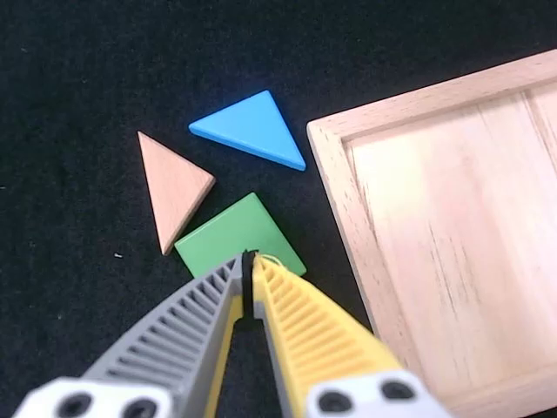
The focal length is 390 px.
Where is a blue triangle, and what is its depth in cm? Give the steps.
Position in the image: (250, 125)
Edge pixels: (245, 151), (266, 91)
Size in the image = √((266 − 245)² + (151 − 91)²) = 64 px
Physical size ≈ 2.5 cm
Distance = focal length × physical size ÷ size in the image = 390 × 2.5 ÷ 64 = 15.2 cm
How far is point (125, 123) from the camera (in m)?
0.16
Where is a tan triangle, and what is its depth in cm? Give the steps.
Position in the image: (178, 185)
Edge pixels: (150, 193), (214, 180)
Size in the image = √((214 − 150)² + (193 − 180)²) = 65 px
Physical size ≈ 2.4 cm
Distance = focal length × physical size ÷ size in the image = 390 × 2.4 ÷ 65 = 14.4 cm
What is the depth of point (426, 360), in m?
0.14
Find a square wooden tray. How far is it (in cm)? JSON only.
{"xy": [439, 178], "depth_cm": 15.0}
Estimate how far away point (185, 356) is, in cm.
8.5
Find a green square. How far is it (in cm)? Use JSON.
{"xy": [242, 228], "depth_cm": 14.4}
